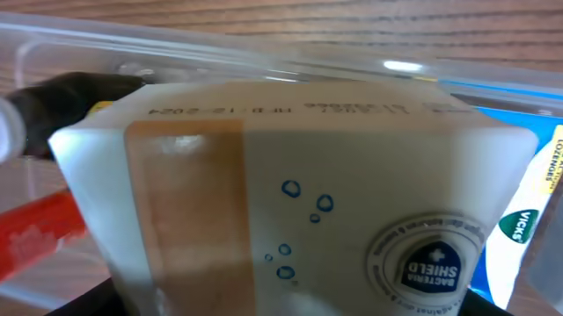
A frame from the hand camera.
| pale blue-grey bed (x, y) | No pale blue-grey bed in this image |
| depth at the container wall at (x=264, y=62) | 191 mm |
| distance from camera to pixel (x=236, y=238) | 54 mm |
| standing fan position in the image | Standing fan not found |
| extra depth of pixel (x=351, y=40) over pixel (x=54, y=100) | 46 mm |
